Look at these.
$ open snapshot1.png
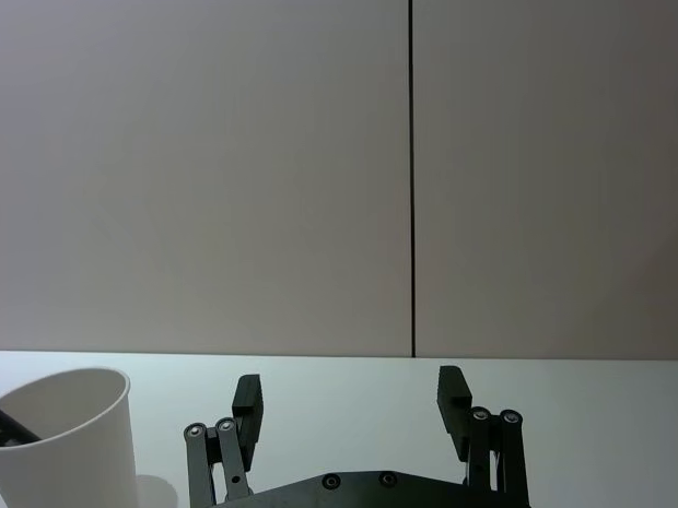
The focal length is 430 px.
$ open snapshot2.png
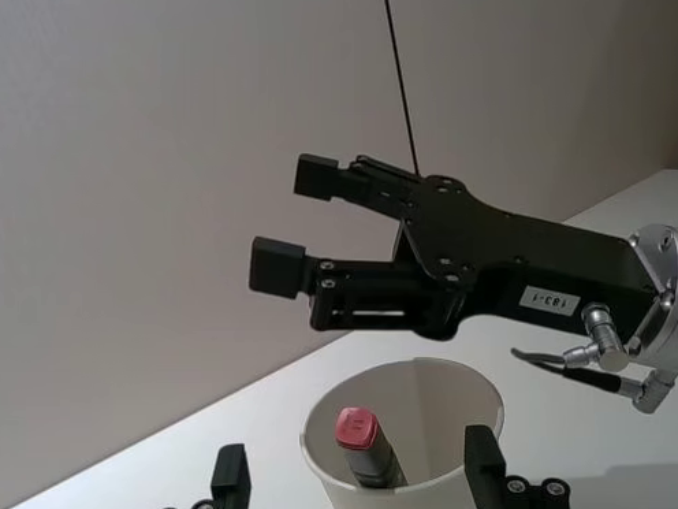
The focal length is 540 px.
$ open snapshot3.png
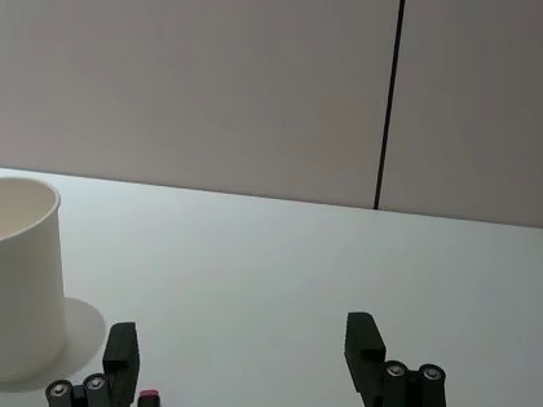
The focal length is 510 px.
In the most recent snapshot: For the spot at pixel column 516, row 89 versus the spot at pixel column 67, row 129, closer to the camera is the spot at pixel column 516, row 89.
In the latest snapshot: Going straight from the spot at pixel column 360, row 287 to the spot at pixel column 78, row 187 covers 0.32 meters.
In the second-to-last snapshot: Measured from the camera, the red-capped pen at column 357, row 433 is 0.17 meters away.
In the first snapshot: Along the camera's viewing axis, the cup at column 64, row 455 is 0.24 meters out.
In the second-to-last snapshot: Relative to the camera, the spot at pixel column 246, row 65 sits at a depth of 0.42 meters.
